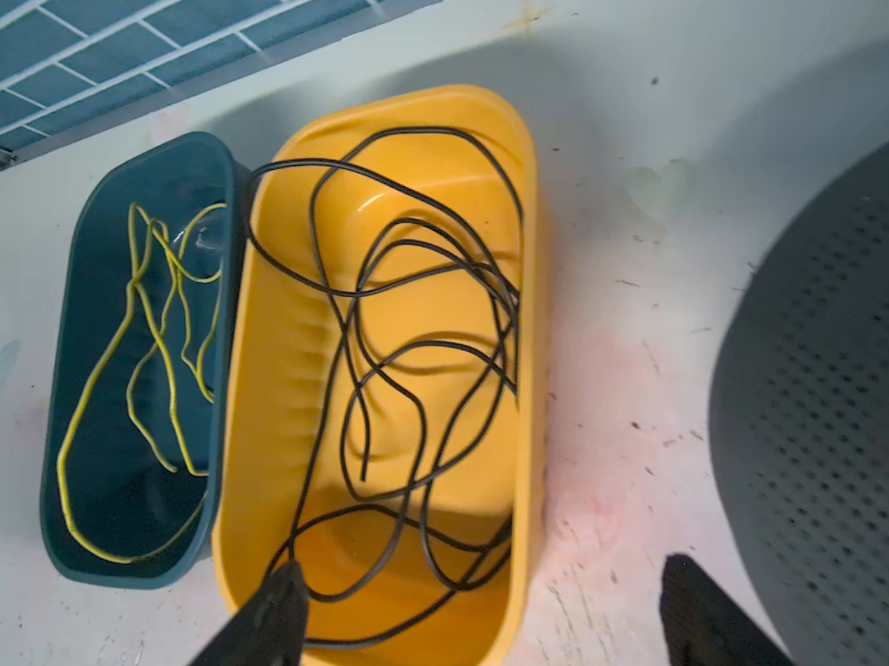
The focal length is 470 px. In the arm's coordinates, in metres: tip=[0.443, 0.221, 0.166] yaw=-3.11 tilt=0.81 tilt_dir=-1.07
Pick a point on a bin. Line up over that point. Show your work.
Bin: pixel (390, 664)
Where the gripper would land: (606, 496)
Gap right in the image ~ -0.082 m
Gap up in the image ~ -0.059 m
Image right, in the arm's axes = (cos(yaw), sin(yaw)) = (cos(-3.11), sin(-3.11)) = (-1.000, -0.032)
Image up, in the arm's axes = (-sin(yaw), cos(yaw)) = (0.032, -1.000)
Move = gap right * image right + gap up * image up = -0.082 * (-1.000, -0.032) + (-0.059) * (0.032, -1.000) = (0.080, 0.062) m
Target = tip + move = (0.443, 0.221) + (0.080, 0.062) = (0.523, 0.283) m
Distance to move = sqrt(0.080**2 + 0.062**2) = 0.101 m
Lined up before the move (within 0.02 m)? 0.101 >= 0.02, so no
